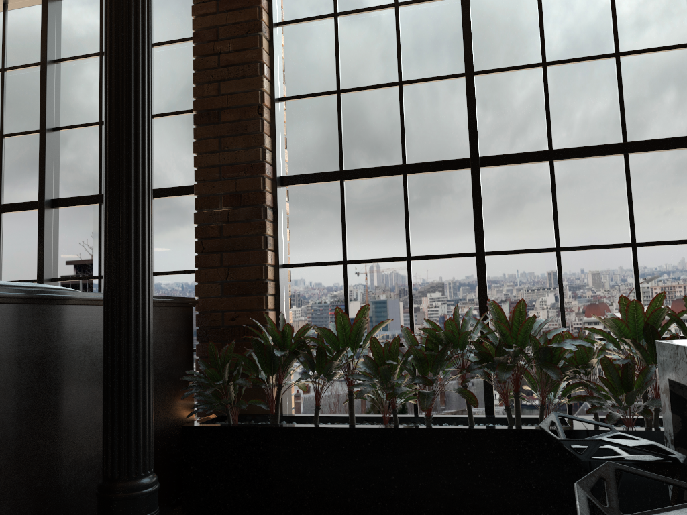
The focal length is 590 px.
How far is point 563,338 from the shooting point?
2.77 metres

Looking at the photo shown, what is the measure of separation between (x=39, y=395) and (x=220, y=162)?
1.79 m

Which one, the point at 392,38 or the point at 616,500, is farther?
the point at 392,38

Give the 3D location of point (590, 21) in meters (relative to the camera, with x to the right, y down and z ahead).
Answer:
(1.41, -1.35, 3.39)

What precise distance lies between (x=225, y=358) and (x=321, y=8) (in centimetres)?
228

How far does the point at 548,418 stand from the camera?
1.50 m

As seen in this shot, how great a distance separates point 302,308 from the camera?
12.0 ft

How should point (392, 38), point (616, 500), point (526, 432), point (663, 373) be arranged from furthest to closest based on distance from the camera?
1. point (392, 38)
2. point (526, 432)
3. point (663, 373)
4. point (616, 500)

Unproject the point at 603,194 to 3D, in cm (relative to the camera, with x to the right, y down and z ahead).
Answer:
(144, -35, 329)

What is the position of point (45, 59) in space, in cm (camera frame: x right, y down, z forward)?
(-211, -140, 421)

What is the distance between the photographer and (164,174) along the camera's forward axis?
13.1 feet

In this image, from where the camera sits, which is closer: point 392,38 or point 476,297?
point 476,297

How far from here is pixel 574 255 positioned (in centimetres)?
330

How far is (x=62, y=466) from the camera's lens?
244 centimetres

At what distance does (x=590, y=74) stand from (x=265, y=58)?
6.31ft

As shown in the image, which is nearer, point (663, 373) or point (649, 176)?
point (663, 373)

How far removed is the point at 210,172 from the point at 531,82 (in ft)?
6.50

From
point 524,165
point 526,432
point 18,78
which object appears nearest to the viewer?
point 526,432

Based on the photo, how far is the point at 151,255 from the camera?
260 cm

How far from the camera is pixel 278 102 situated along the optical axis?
3.80 meters

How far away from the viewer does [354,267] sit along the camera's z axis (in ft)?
11.8

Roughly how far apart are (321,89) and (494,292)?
165 centimetres

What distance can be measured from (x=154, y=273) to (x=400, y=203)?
169 centimetres
